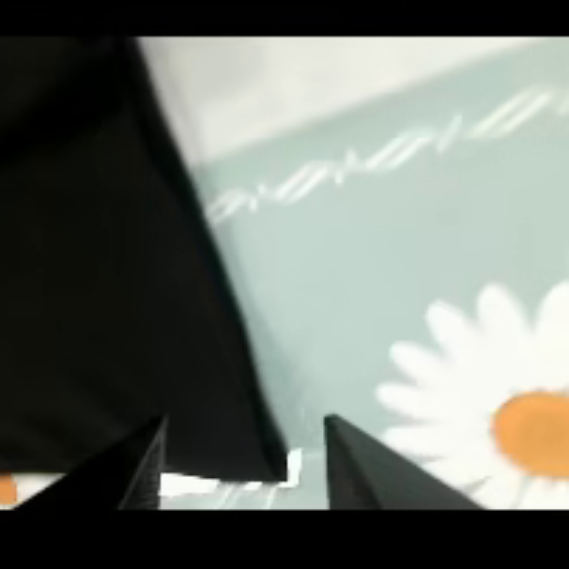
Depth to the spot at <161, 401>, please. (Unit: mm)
318 millimetres
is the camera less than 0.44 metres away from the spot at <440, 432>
Yes
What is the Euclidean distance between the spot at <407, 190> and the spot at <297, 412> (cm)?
11.4 centimetres
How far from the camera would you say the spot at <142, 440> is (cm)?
16.7 centimetres
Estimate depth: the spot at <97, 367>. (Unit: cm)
32.5 centimetres
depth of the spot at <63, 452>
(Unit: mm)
364 millimetres
